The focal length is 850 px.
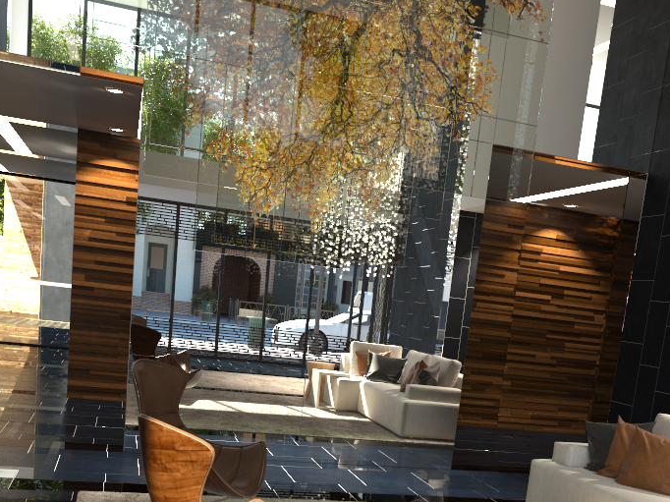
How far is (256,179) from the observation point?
6.08 meters

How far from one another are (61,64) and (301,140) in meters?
1.91

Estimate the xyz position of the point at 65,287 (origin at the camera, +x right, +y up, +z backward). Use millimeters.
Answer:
(-4667, -677, -15388)

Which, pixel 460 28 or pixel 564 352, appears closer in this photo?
pixel 460 28

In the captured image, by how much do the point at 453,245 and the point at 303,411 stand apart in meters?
1.90

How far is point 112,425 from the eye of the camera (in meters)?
7.87

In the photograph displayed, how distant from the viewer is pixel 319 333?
7.08m

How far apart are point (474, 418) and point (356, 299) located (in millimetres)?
4046

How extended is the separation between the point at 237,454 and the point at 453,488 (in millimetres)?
2372

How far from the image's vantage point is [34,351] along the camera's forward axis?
14.2m

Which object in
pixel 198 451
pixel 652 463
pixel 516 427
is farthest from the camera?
pixel 516 427

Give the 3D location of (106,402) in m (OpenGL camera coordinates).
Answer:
(-2.50, -1.64, -9.33)

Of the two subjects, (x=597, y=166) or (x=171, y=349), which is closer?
(x=171, y=349)

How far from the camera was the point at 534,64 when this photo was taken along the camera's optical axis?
6.57m

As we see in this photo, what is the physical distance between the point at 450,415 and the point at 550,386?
3.85m

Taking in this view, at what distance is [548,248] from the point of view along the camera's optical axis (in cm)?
1079

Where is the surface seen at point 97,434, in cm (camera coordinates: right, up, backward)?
(-206, -157, -735)

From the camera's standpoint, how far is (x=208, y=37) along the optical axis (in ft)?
19.8

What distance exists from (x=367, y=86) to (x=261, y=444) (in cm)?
270

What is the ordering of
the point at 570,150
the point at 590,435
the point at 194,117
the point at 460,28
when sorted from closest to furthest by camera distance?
the point at 590,435
the point at 194,117
the point at 460,28
the point at 570,150

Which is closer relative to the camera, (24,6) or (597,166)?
(24,6)

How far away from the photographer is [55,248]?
15.4m

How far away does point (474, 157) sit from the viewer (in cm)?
645
